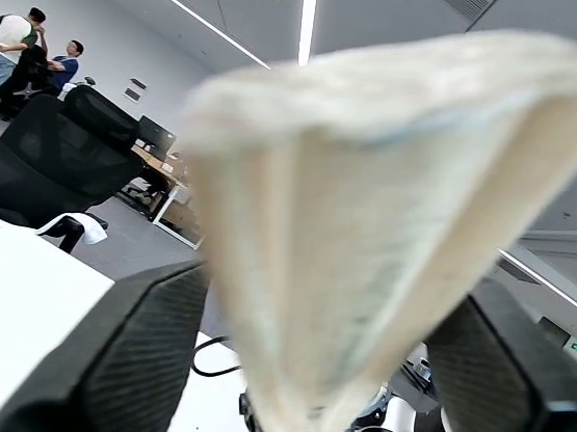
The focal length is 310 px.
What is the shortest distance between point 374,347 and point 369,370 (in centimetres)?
1.1

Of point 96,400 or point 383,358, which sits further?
point 383,358

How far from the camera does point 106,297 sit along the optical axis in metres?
0.067

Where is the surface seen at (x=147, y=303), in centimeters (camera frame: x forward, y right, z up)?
(6.4, -2.8, -1.8)

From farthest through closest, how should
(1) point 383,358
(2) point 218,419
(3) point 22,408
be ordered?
(2) point 218,419, (1) point 383,358, (3) point 22,408

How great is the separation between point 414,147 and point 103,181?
5.520 ft

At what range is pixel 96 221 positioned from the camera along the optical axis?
1.200m

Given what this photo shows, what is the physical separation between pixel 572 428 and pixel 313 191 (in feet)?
0.159

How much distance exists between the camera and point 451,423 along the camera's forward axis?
6.3cm

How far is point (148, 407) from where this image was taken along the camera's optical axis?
5.8 centimetres

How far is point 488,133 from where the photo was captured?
4.3cm

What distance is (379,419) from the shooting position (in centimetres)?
36.3

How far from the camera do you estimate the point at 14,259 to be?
21.29 inches

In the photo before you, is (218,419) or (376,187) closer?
(376,187)

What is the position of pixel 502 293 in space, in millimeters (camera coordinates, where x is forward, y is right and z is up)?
(65, 46, -17)

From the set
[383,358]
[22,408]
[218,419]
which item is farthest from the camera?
[218,419]

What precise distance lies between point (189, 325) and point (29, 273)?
1.976ft

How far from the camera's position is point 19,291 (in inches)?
18.64

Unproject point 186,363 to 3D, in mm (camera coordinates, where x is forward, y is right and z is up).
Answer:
(77, -25, -37)

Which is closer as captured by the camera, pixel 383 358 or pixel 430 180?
pixel 430 180

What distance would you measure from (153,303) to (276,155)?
4.3 centimetres

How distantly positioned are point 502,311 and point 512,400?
1.8cm

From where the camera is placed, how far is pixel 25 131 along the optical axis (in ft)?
4.499
